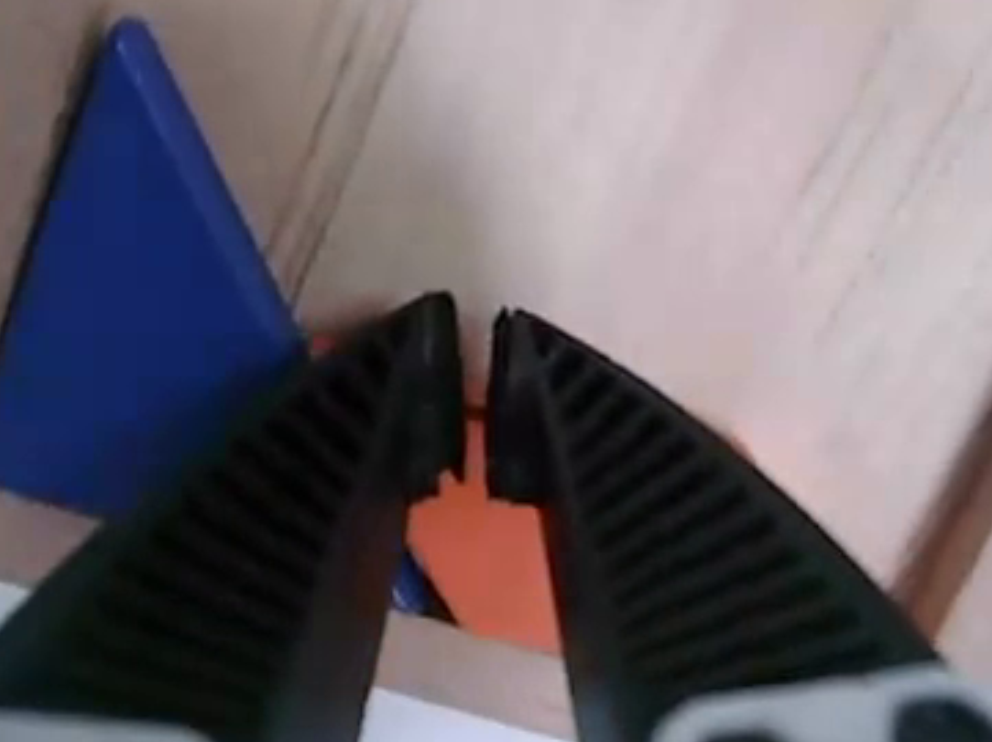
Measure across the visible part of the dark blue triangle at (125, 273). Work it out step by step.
Physical size ≈ 2.7 cm
Endpoints: (29, 243), (294, 327)
Apparent size = √((294 − 29)² + (327 − 243)²) = 278 px
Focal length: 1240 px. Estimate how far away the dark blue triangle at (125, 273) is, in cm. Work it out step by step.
Distance from the camera = focal length × physical size / apparent size = 1240 × 2.7 / 278 = 12.0 cm
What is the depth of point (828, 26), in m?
0.128
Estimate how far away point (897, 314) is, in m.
0.134
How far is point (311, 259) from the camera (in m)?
0.132
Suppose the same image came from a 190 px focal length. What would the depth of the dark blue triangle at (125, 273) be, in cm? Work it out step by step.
Distance from the camera = focal length × physical size / apparent size = 190 × 2.7 / 278 = 1.8 cm
